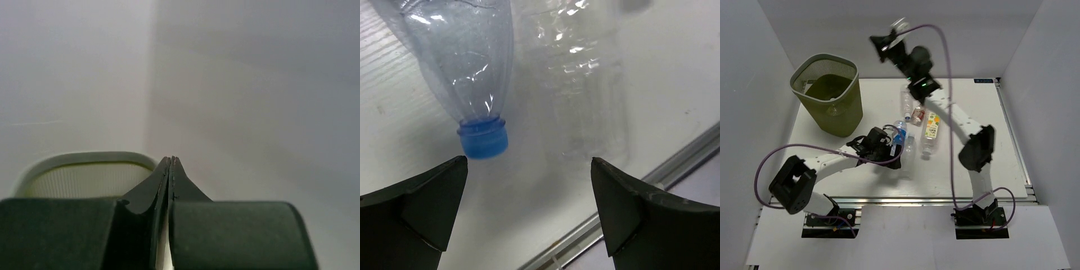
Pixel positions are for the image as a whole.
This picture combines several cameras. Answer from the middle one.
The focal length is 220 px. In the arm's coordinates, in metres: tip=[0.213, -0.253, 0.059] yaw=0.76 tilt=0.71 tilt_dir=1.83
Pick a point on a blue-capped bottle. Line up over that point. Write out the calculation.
Blue-capped bottle: at (472, 68)
Going straight down, the gripper lands at: (510, 143)
Gap right in the picture: about -0.026 m
Gap up in the picture: about 0.062 m
Picture right, in the arm's axes = (cos(yaw), sin(yaw)) = (cos(0.76), sin(0.76)) = (0.725, 0.689)
Picture up, in the arm's axes = (-sin(yaw), cos(yaw)) = (-0.689, 0.725)
Move = gap right * picture right + gap up * picture up = -0.026 * (0.725, 0.689) + 0.062 * (-0.689, 0.725) = (-0.062, 0.027) m
Goal = tip + move = (0.213, -0.253) + (-0.062, 0.027) = (0.151, -0.226) m
Distance to move = sqrt((-0.062)^2 + 0.027^2) = 0.068 m
Already lined up (within 0.02 m)? 0.068 >= 0.02, so no
